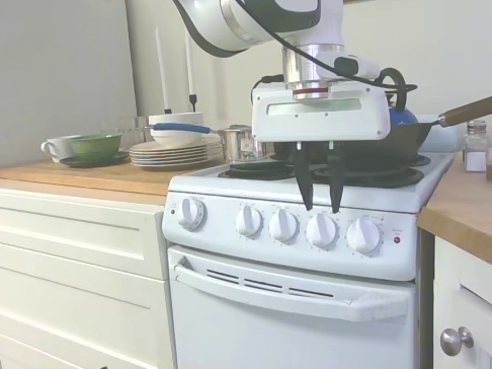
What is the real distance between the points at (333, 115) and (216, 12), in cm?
19.4
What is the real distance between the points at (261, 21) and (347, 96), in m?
0.148
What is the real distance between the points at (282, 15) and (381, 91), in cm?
15.7
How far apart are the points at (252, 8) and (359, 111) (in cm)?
18.2
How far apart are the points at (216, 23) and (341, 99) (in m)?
0.184
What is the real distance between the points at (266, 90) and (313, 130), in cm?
9.2
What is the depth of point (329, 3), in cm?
51.1
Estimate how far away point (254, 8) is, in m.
0.441
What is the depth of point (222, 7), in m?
0.471
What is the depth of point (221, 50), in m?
0.538
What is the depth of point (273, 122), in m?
0.573
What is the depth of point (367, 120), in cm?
50.8
